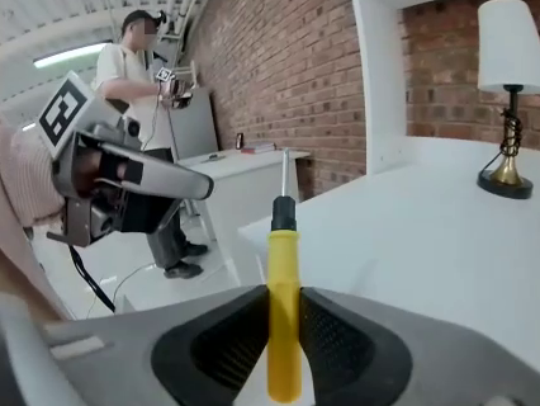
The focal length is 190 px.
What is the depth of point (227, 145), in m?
2.172
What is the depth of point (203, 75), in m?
2.216
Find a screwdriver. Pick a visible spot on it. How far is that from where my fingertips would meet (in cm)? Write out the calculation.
Where the fingertips would meet: pixel (275, 285), depth ≈ 10.7 cm
Screwdriver: pixel (284, 371), depth ≈ 8.6 cm
Forward = object depth − fingertip depth = 8.6 − 10.7 = -2.1 cm
Right of the fingertips ≈ 0.5 cm
Down from the fingertips ≈ 4.6 cm
Total distance = √(forward² + right² + down²) = √((-2.1)² + 0.5² + 4.6²) = 5.1 cm
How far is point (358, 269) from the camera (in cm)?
18.3
